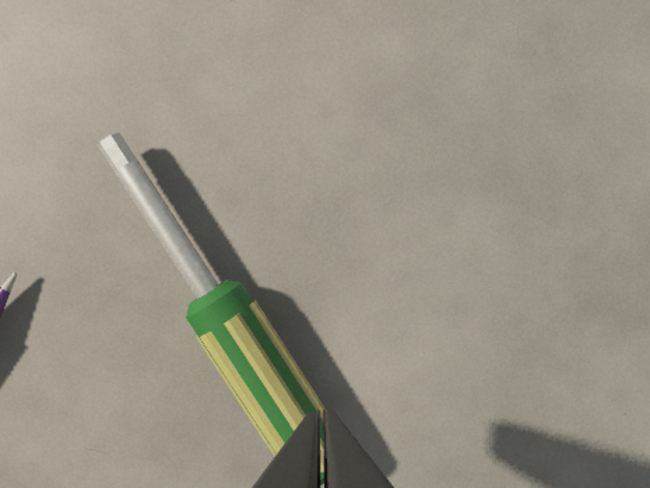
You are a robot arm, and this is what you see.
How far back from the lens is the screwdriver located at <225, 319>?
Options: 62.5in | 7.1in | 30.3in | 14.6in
7.1in
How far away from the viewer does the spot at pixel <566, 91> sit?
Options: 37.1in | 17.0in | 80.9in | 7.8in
7.8in
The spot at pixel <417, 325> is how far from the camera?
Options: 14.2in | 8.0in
8.0in
